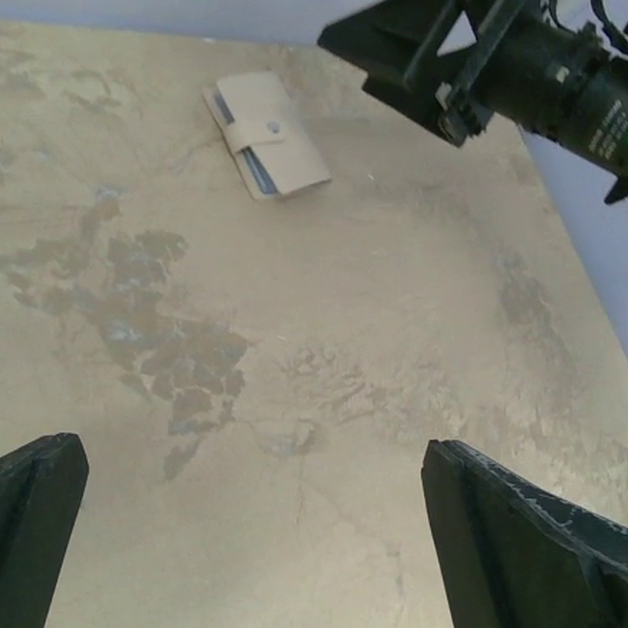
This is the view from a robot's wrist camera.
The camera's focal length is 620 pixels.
Query: Forward distance along the gripper's axis, fingertips to the card holder at (280,164) (centimetres)?
Result: 35
